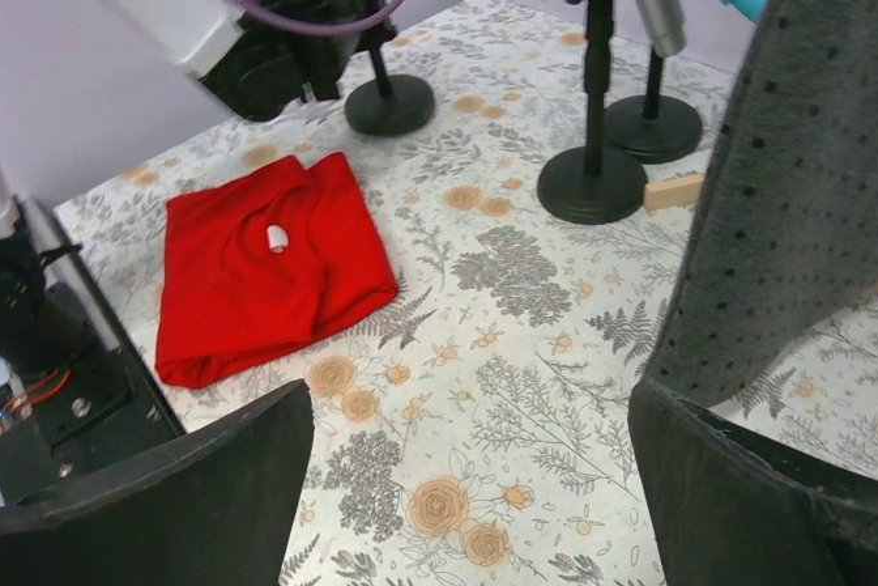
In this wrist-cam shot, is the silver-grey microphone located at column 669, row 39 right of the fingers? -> yes
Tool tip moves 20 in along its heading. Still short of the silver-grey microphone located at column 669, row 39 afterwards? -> no
